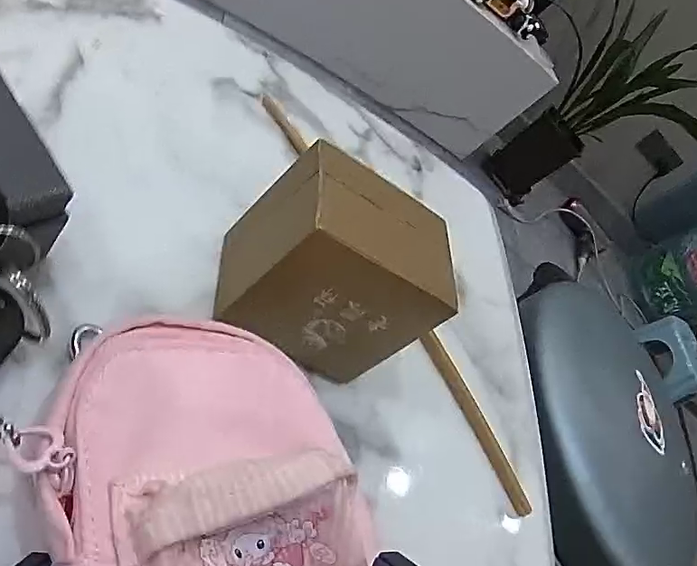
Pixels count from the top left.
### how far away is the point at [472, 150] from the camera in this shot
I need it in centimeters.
The distance from the camera to the point at [472, 150] is 148.8 cm.

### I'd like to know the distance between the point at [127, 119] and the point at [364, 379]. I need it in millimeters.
Straight-line distance, the point at [127, 119] to the point at [364, 379]: 137 mm.

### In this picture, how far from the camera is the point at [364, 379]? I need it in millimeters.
The range from the camera to the point at [364, 379] is 261 mm.

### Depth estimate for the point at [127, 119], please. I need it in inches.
The point at [127, 119] lies at roughly 9.8 in from the camera.

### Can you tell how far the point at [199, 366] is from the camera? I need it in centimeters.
The z-distance from the camera to the point at [199, 366] is 16.0 cm.

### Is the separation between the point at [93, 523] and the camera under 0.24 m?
Yes

